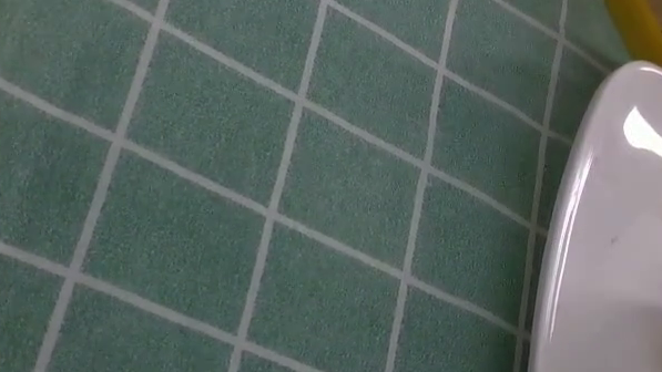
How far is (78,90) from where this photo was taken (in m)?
0.261

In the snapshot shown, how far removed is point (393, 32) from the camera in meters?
0.334

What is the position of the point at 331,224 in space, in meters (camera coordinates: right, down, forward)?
(0.000, 0.011, 0.294)

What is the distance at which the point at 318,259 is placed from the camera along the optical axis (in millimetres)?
288

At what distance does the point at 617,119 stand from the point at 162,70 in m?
0.169

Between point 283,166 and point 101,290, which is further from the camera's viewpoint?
point 283,166

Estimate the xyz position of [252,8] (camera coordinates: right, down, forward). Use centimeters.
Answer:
(-2.4, -5.3, 30.3)

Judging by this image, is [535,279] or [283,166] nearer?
[283,166]

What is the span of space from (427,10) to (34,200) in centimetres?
16.0

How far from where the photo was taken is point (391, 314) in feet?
0.970

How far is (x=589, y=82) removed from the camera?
386 millimetres

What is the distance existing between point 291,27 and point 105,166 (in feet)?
0.266

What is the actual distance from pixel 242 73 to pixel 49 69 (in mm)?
58

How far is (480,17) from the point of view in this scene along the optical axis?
0.361 meters

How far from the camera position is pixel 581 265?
341 mm

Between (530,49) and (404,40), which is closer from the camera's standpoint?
(404,40)

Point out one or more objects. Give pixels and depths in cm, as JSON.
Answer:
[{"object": "plate", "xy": [635, 278], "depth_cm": 35.8}]

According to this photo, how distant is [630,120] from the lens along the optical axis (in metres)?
0.365
